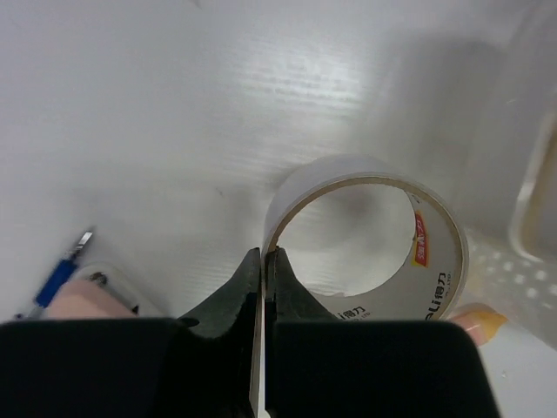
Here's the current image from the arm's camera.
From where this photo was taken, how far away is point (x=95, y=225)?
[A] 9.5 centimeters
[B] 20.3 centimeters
B
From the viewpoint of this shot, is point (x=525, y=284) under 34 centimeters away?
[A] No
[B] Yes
B
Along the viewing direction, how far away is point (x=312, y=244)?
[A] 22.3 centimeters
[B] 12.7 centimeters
A
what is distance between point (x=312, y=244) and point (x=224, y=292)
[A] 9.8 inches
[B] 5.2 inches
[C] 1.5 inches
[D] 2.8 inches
B
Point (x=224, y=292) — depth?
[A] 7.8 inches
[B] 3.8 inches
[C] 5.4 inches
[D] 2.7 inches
B
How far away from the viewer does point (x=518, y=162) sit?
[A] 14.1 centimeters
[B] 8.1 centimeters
A
